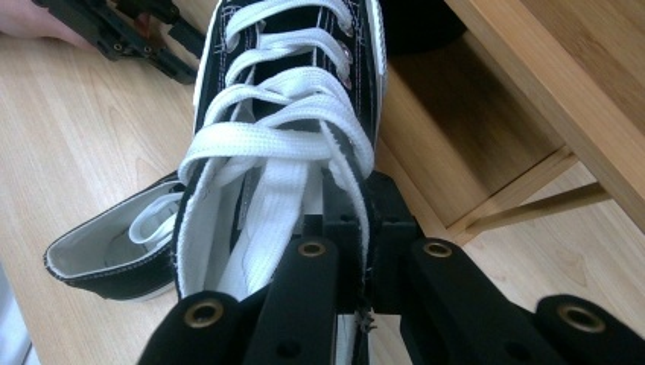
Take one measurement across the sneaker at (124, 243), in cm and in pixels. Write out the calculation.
True size ≈ 6.8 cm
Edge pixels: (106, 212), (153, 295)
Size in the image = √((153 − 106)² + (295 − 212)²) = 95 px
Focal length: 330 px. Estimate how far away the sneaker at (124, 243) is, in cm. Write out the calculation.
Distance = focal length × true size ÷ size in the image = 330 × 6.8 ÷ 95 = 23.6 cm
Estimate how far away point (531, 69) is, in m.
0.126
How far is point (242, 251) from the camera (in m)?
0.112
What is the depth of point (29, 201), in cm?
27.9
